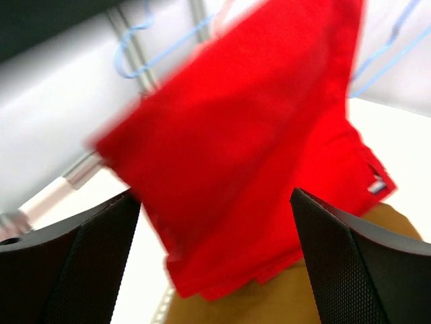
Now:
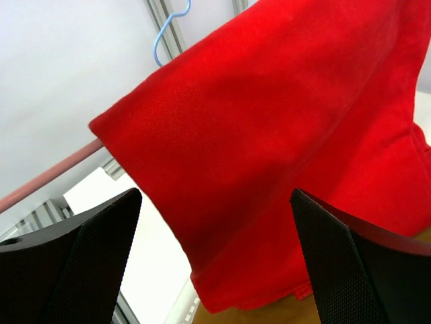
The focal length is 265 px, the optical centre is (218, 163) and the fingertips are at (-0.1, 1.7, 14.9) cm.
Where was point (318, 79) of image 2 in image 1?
[270, 98]
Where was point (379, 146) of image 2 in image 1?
[321, 147]
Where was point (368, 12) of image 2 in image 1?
[303, 42]
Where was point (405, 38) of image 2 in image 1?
[335, 58]
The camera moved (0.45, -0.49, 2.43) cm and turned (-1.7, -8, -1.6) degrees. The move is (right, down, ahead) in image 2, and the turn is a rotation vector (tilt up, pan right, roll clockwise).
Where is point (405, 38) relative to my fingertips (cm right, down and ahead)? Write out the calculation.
Same point in image 1: (335, 58)
Lens distortion: too large to triangulate
Depth by eye ≈ 21.6 cm
Right of the camera ≈ 15.5 cm
Down from the camera ≈ -10.4 cm
Offset = (right, down, depth) − fingertips = (15.5, -10.4, 21.6) − (-0.1, 1.7, 14.9) = (15.6, -12.1, 6.7) cm
Between the fingers? no
